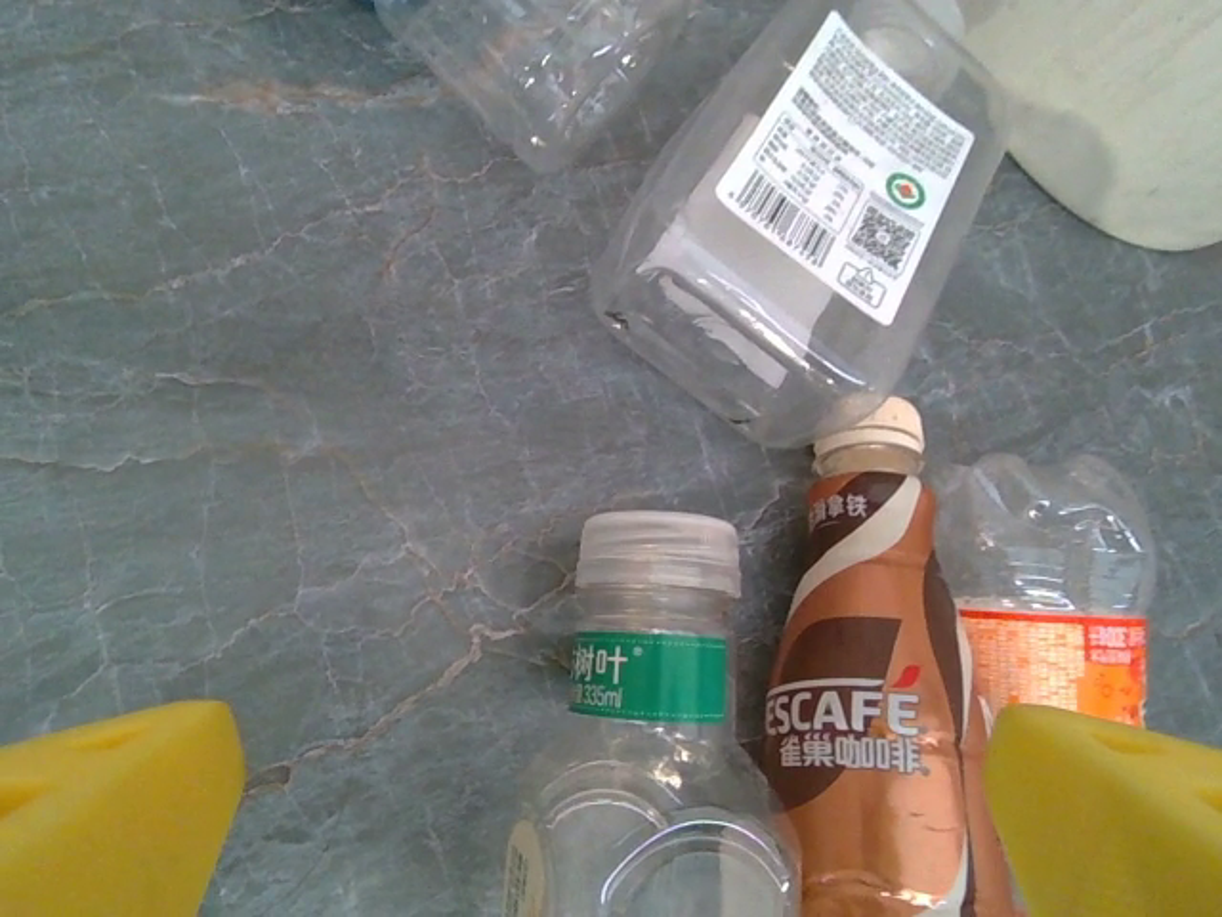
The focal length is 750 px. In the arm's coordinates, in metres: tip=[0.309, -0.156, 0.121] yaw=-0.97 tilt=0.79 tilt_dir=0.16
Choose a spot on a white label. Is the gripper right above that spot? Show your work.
White label: at (802, 211)
Spot straight below the gripper: (448, 695)
Gap right in the image: about 0.080 m
Gap up in the image: about 0.126 m
Image right, in the arm's axes = (cos(yaw), sin(yaw)) = (cos(-0.97), sin(-0.97)) = (0.565, -0.825)
Image up, in the arm's axes = (-sin(yaw), cos(yaw)) = (0.825, 0.565)
Move = gap right * image right + gap up * image up = 0.080 * (0.565, -0.825) + 0.126 * (0.825, 0.565) = (0.149, 0.005) m
Goal = tip + move = (0.309, -0.156) + (0.149, 0.005) = (0.458, -0.151) m
Distance to move = sqrt(0.149^2 + 0.005^2) = 0.149 m
Lined up (within 0.02 m)? 0.149 >= 0.02, so no
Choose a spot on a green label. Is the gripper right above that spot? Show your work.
Green label: at (650, 679)
Spot straight below the gripper: (448, 695)
Gap right in the image: about 0.034 m
Gap up in the image: about 0.004 m
Image right, in the arm's axes = (cos(yaw), sin(yaw)) = (cos(-0.97), sin(-0.97)) = (0.565, -0.825)
Image up, in the arm's axes = (-sin(yaw), cos(yaw)) = (0.825, 0.565)
Move = gap right * image right + gap up * image up = 0.034 * (0.565, -0.825) + 0.004 * (0.825, 0.565) = (0.023, -0.026) m
Goal = tip + move = (0.309, -0.156) + (0.023, -0.026) = (0.332, -0.182) m
Distance to move = sqrt(0.023^2 + (-0.026)^2) = 0.035 m
Lined up (within 0.02 m)? 0.035 >= 0.02, so no
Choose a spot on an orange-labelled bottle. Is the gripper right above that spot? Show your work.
Orange-labelled bottle: at (1062, 612)
Spot straight below the gripper: (448, 695)
Gap right in the image: about 0.156 m
Gap up in the image: about 0.019 m
Image right, in the arm's axes = (cos(yaw), sin(yaw)) = (cos(-0.97), sin(-0.97)) = (0.565, -0.825)
Image up, in the arm's axes = (-sin(yaw), cos(yaw)) = (0.825, 0.565)
Move = gap right * image right + gap up * image up = 0.156 * (0.565, -0.825) + 0.019 * (0.825, 0.565) = (0.104, -0.118) m
Goal = tip + move = (0.309, -0.156) + (0.104, -0.118) = (0.413, -0.274) m
Distance to move = sqrt(0.104^2 + (-0.118)^2) = 0.157 m
Lined up (within 0.02 m)? 0.157 >= 0.02, so no
